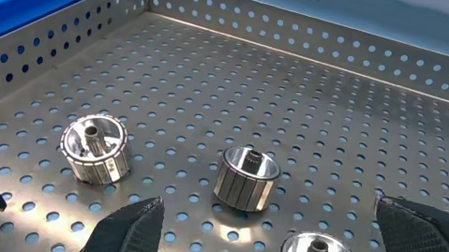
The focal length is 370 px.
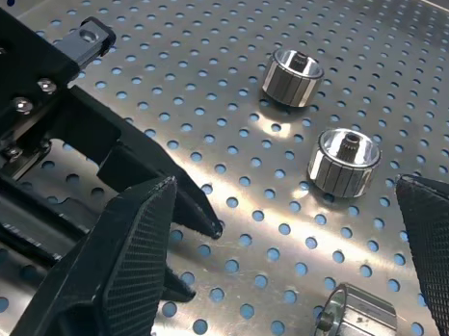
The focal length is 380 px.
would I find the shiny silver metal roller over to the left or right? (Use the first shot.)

Left

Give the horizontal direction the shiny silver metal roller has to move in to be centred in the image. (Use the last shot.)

Left

